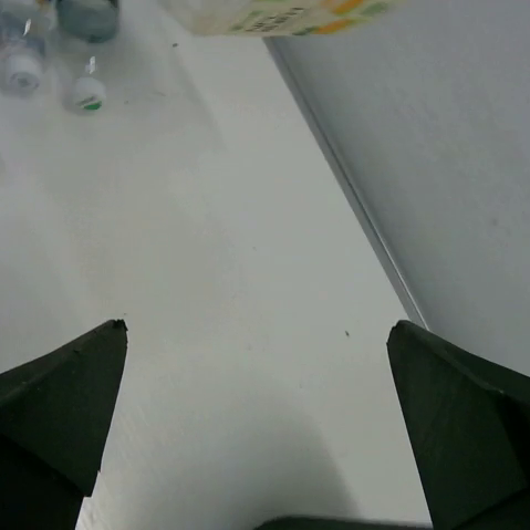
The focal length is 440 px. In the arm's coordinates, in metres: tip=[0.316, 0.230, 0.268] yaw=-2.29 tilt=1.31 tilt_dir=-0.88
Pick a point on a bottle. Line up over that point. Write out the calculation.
Bottle: pixel (14, 27)
Spot straight below the gripper: (88, 409)
Offset right in the picture ≈ -0.127 m
Offset up in the picture ≈ 0.332 m
Picture right, in the arm's axes = (cos(yaw), sin(yaw)) = (cos(-2.29), sin(-2.29)) = (-0.659, -0.752)
Picture up, in the arm's axes = (-sin(yaw), cos(yaw)) = (0.752, -0.659)
Move = offset right × picture right + offset up × picture up = -0.127 × (-0.659, -0.752) + 0.332 × (0.752, -0.659) = (0.333, -0.123) m
Goal = tip + move = (0.316, 0.230) + (0.333, -0.123) = (0.649, 0.107) m
Distance to move = √(0.333² + (-0.123)²) = 0.355 m
Lined up before the move (within 0.02 m)? 0.355 ≥ 0.02, so no
